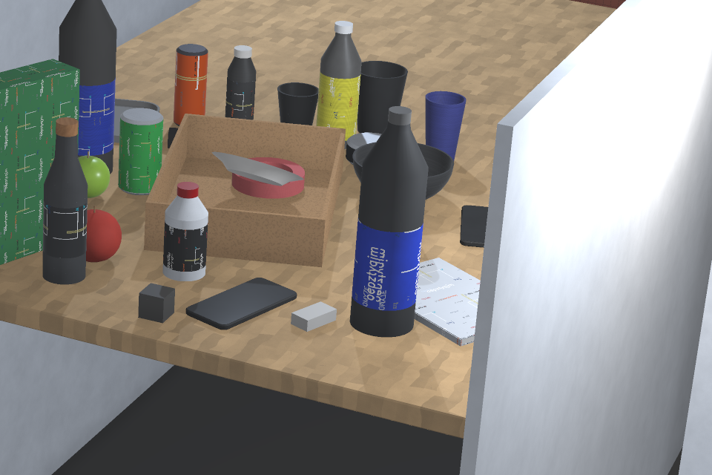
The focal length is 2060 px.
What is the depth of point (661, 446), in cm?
397.3
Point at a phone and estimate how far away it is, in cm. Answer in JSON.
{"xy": [241, 303], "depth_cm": 283.2}
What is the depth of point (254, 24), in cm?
401.5
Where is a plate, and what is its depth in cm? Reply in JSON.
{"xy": [256, 170], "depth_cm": 310.2}
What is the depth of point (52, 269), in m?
2.860
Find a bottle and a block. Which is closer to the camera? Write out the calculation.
Bottle: pixel (241, 84), depth ~ 346.3 cm
Block: pixel (314, 316), depth ~ 279.2 cm
Depths: 279.2 < 346.3
Closer: block
